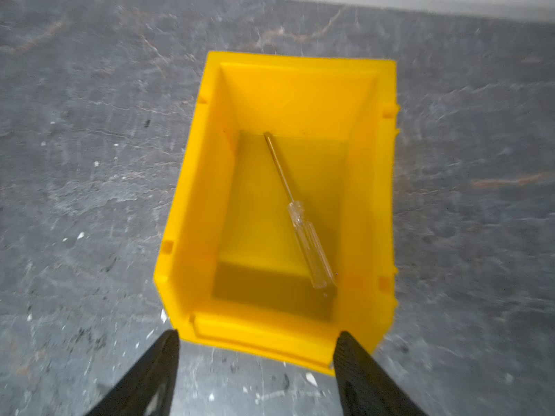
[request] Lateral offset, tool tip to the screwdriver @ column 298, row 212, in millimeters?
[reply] Just about 28mm right.
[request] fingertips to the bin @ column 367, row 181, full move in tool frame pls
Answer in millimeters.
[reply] The gripper should go 58mm right, 41mm up and 63mm forward.
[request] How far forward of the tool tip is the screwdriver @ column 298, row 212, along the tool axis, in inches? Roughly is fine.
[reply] Estimated 5in.
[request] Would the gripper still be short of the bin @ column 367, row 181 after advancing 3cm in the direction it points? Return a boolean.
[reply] true
